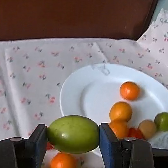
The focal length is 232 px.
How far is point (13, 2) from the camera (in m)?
0.380
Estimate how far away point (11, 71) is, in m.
0.366
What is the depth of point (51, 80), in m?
0.372
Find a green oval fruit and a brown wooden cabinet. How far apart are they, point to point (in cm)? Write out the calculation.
Green oval fruit: pixel (74, 133), depth ≈ 14.2 cm
Brown wooden cabinet: pixel (44, 4), depth ≈ 40.5 cm
Difference in the image plane ≈ 17.2 cm
Depth difference = 40.5 - 14.2 = 26.3 cm
Straight-line distance = sqrt(difference in the image plane^2 + depth difference^2) = sqrt(17.2^2 + 26.3^2) = 31.4 cm
